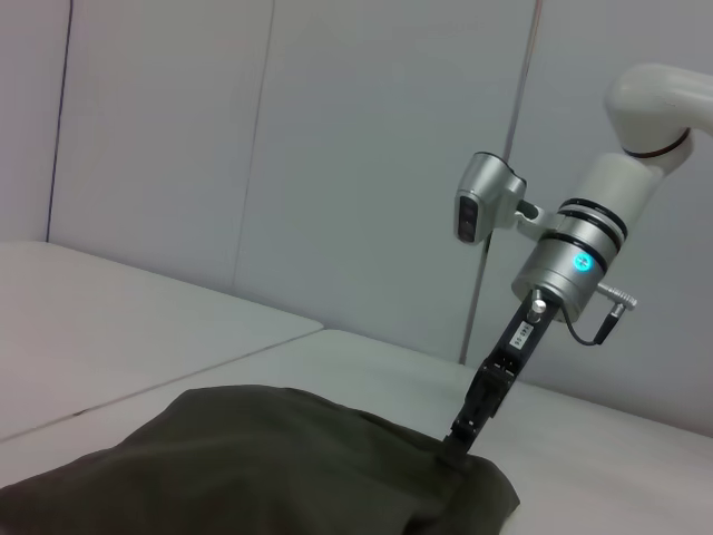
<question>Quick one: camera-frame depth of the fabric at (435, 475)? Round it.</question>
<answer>Around 52 centimetres</answer>
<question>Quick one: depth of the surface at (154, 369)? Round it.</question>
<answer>Around 69 centimetres</answer>
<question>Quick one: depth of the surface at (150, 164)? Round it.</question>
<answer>Around 111 centimetres</answer>
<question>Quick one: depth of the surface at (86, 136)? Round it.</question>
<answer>Around 115 centimetres</answer>
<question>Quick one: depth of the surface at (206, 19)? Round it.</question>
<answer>Around 103 centimetres</answer>
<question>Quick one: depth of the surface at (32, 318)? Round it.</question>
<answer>Around 78 centimetres</answer>
